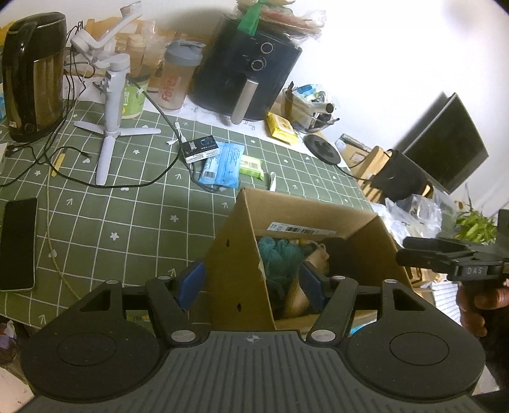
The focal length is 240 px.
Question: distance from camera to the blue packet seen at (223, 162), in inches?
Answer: ~19.2 in

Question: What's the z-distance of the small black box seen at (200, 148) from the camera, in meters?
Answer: ~0.464 m

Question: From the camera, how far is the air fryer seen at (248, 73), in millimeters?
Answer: ~547 mm

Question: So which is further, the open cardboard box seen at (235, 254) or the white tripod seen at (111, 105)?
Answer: the white tripod

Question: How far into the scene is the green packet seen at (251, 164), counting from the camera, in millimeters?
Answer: ~539 mm

